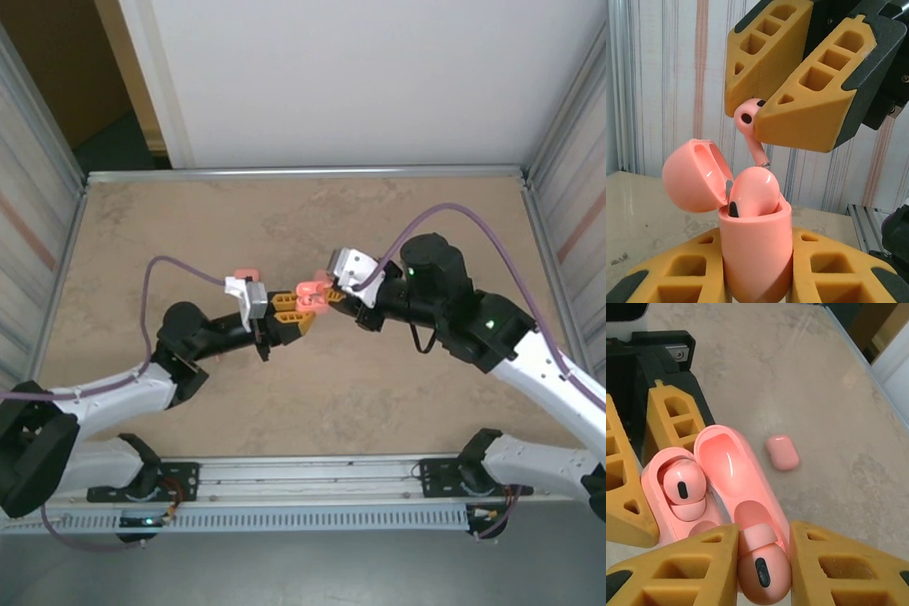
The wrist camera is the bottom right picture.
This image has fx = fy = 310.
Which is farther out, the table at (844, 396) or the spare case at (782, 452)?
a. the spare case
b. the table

b. the table

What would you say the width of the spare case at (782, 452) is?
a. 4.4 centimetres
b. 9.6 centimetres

a. 4.4 centimetres

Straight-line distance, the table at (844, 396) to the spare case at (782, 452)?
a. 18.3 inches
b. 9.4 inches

b. 9.4 inches

